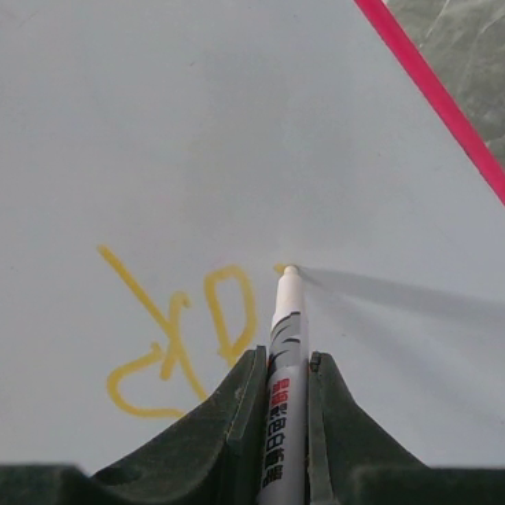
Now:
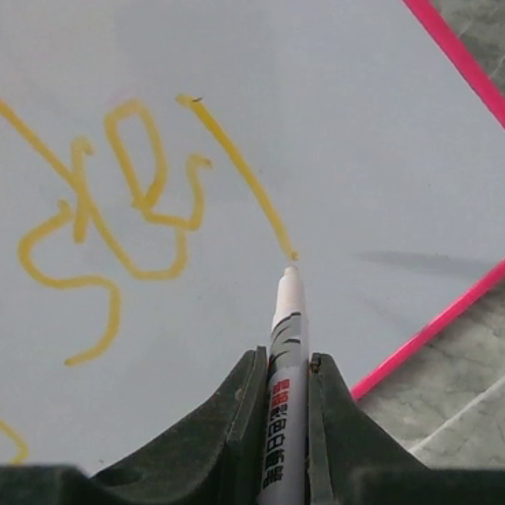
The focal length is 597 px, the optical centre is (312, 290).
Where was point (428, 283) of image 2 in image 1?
[493, 446]
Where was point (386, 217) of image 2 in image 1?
[459, 385]
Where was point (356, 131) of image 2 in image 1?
[440, 308]
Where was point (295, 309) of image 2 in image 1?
moved
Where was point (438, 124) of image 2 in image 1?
out of view
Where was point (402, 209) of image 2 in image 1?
[477, 379]
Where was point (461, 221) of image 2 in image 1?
out of view
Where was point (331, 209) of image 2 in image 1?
[407, 373]
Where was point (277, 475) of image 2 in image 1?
on the gripper
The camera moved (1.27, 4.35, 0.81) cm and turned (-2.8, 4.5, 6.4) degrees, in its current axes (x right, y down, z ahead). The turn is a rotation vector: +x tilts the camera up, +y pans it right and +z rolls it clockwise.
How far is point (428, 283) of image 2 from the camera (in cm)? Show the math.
Same point in image 1: (493, 446)
Lens distortion: small
With the camera's turn undone = (493, 446) rotated by (2.8, -4.5, -6.4) degrees = (455, 394)
Parallax in y = 394 - 283 = 111 px
Pixels from centre = 394 - 290 = 104 px
Depth = (focal length × move down - pixels from centre × move ahead) / parallax = (597 × 4.35 - 104 × 0.81) / 111 = (2596.95 - 84.24) / 111 = 2512.71 / 111 = 22.6 cm
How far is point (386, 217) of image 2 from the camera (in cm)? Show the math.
Same point in image 1: (459, 385)
Lens distortion: small
With the camera's turn undone = (459, 385) rotated by (2.8, -4.5, -6.4) degrees = (417, 340)
Parallax in y = 340 - 217 = 123 px
Pixels from centre = 340 - 290 = 50 px
Depth = (focal length × move down - pixels from centre × move ahead) / parallax = (597 × 4.35 - 50 × 0.81) / 123 = (2596.95 - 40.5) / 123 = 2556.45 / 123 = 20.8 cm
